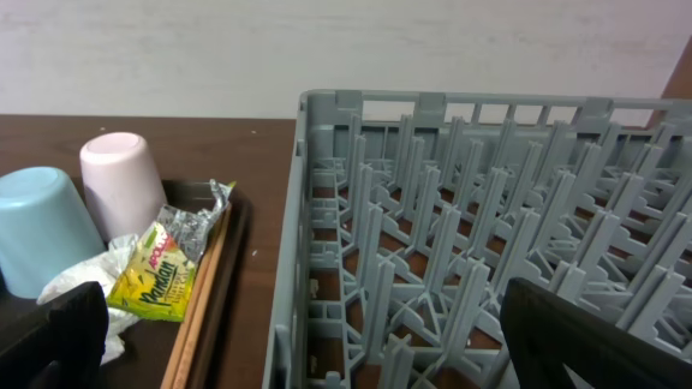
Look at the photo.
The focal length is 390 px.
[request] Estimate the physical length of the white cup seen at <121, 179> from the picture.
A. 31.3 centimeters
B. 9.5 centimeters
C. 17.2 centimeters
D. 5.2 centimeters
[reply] B
